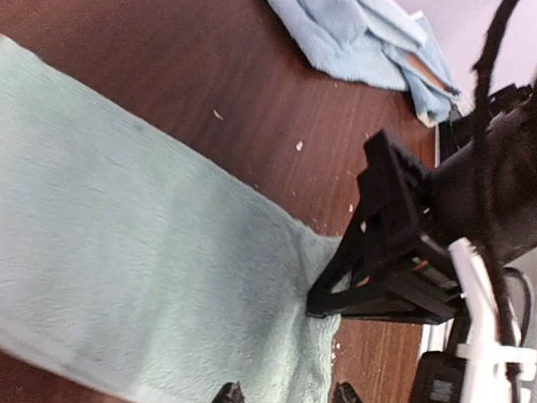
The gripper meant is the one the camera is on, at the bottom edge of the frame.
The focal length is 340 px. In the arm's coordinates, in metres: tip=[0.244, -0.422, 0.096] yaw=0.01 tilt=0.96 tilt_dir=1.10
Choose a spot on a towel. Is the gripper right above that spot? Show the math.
Towel: pixel (121, 264)
Where the gripper would land: (195, 375)
Gap right in the picture ≈ -0.045 m
Gap up in the picture ≈ 0.052 m
Picture right, in the arm's axes = (cos(yaw), sin(yaw)) = (cos(0.01), sin(0.01)) = (1.000, 0.010)
Picture up, in the arm's axes = (-sin(yaw), cos(yaw)) = (-0.010, 1.000)
Move = gap right × picture right + gap up × picture up = -0.045 × (1.000, 0.010) + 0.052 × (-0.010, 1.000) = (-0.046, 0.052) m
Goal = tip + move = (0.244, -0.422) + (-0.046, 0.052) = (0.198, -0.370) m
Distance to move = √((-0.046)² + 0.052²) = 0.069 m
Lined up (within 0.02 m)? 0.069 ≥ 0.02, so no
